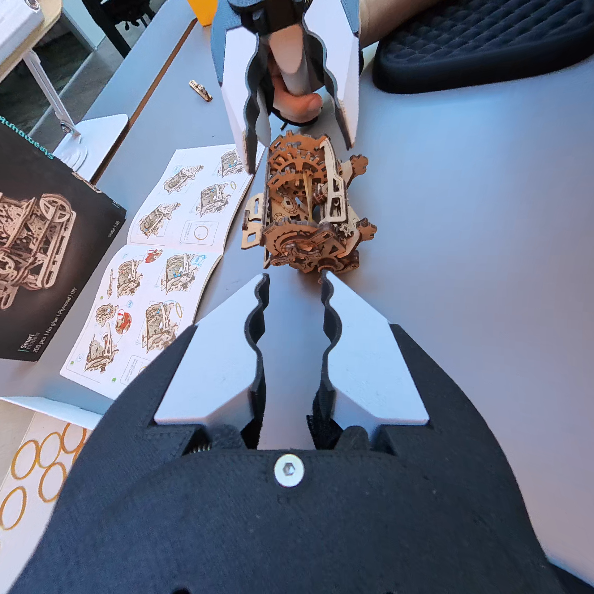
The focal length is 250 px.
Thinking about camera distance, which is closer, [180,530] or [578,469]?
[180,530]

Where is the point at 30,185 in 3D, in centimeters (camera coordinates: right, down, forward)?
(-25.1, -10.5, 23.5)

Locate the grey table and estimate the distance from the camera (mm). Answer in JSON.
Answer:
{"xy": [466, 225], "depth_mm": 184}

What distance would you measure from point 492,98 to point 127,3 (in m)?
3.048

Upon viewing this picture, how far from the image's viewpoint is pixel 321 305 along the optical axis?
196mm

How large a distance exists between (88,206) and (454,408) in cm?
37.3

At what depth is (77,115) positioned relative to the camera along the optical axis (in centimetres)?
259.3

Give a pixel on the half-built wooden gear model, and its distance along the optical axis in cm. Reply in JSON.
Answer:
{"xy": [308, 205], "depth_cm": 16.8}

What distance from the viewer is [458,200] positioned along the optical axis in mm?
193

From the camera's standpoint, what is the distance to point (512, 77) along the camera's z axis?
0.708ft

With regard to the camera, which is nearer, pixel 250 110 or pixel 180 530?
pixel 180 530

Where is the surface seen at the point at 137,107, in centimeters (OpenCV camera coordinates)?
(-27.9, -33.1, 43.5)

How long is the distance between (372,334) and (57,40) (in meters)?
6.256

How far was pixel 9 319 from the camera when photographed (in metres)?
0.242

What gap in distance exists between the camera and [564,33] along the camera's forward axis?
19.5 centimetres

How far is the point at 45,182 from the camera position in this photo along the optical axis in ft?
0.797

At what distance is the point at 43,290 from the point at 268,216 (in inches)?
10.63

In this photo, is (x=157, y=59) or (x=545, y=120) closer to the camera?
(x=545, y=120)

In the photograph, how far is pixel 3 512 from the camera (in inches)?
8.35
